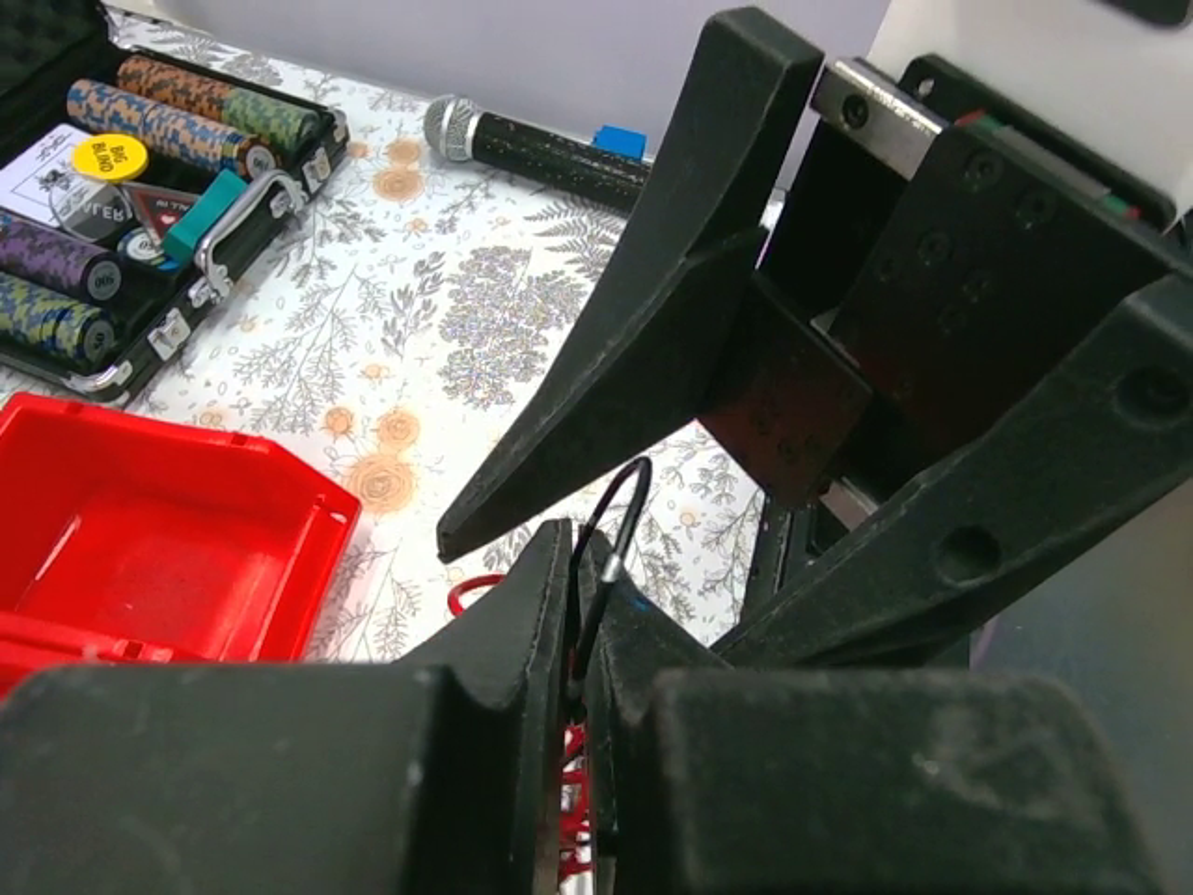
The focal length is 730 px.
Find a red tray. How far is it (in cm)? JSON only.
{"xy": [163, 541], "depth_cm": 42.4}
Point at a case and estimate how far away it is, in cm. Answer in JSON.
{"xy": [56, 41], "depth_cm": 57.0}
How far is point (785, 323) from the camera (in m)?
0.16
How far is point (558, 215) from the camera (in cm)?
59.7
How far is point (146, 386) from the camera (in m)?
0.48
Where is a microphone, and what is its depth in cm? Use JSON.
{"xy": [461, 131], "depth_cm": 58.8}
